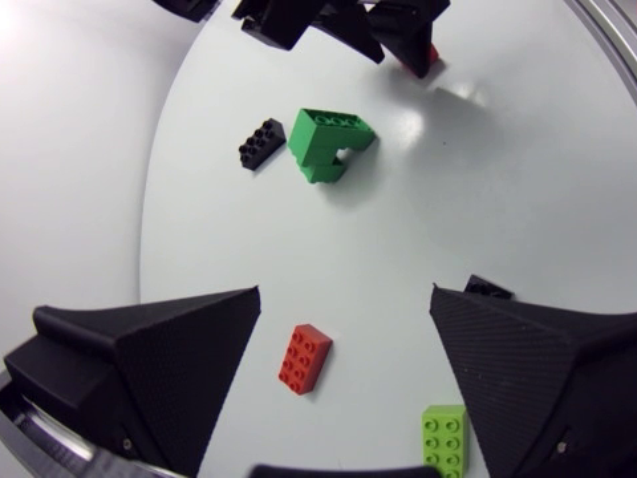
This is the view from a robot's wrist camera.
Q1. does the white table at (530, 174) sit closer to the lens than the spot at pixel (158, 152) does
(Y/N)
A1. Y

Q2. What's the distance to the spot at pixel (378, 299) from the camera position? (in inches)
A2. 9.5 inches

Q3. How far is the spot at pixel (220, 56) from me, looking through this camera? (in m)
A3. 0.525 metres

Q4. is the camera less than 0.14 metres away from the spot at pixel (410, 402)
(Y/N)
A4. N

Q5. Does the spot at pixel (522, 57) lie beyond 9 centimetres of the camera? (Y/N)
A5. Y

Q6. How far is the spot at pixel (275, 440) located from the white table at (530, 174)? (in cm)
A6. 37.1 centimetres

